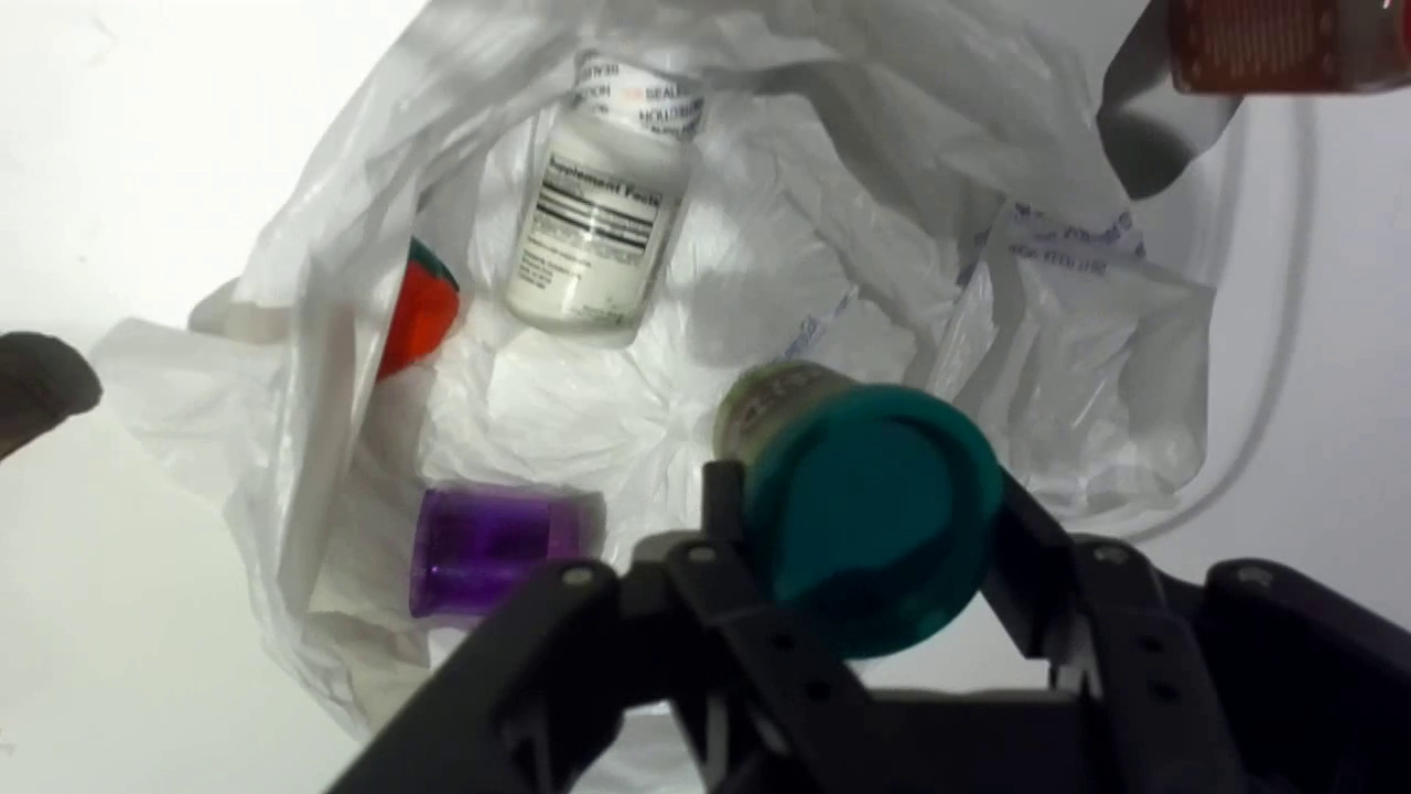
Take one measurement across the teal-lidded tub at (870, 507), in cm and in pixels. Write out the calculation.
True size ≈ 4.7 cm
Opposite edges: (744, 489), (988, 551)
Size in the image = sqrt((988 - 744)^2 + (551 - 489)^2) = 252 px
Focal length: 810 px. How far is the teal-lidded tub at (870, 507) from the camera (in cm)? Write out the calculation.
Distance = focal length * true size / size in the image = 810 * 4.7 / 252 = 15.1 cm
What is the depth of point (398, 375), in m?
0.29
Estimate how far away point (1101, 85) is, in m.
0.30
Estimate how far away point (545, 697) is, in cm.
9.8
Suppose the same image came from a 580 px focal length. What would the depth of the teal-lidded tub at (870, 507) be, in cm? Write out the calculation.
Distance = focal length * true size / size in the image = 580 * 4.7 / 252 = 10.8 cm
